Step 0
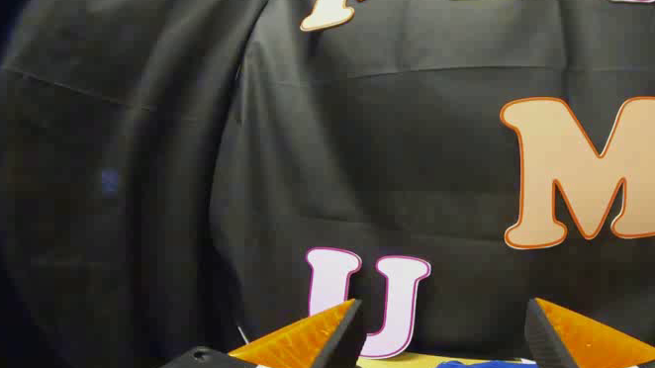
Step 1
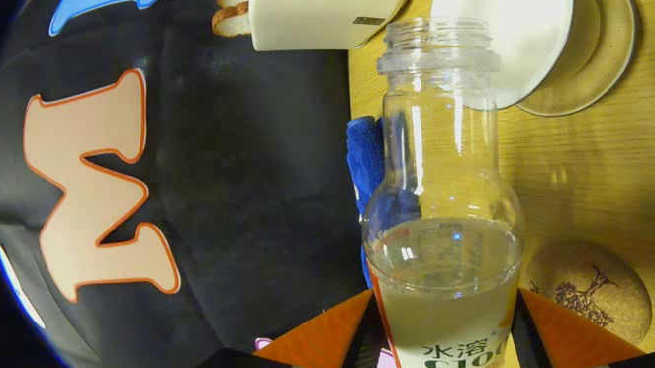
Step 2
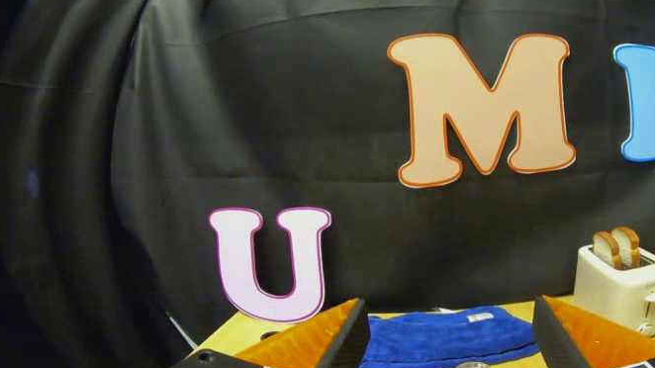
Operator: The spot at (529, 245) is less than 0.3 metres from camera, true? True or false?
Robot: false
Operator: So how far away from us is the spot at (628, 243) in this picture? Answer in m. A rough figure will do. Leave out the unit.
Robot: 0.33
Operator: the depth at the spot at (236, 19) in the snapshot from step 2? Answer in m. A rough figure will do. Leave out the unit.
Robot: 0.63
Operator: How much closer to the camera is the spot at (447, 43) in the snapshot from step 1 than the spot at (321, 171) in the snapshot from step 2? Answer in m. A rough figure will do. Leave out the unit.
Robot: 0.53
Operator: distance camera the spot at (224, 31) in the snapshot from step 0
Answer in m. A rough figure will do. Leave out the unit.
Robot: 0.76
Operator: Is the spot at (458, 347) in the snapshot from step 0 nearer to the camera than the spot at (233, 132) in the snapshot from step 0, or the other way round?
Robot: spot at (458, 347) in the snapshot from step 0
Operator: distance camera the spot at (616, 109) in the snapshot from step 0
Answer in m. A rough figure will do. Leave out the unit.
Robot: 0.37
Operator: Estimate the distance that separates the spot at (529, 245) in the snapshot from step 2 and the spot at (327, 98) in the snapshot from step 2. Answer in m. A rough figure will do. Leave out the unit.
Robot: 0.52
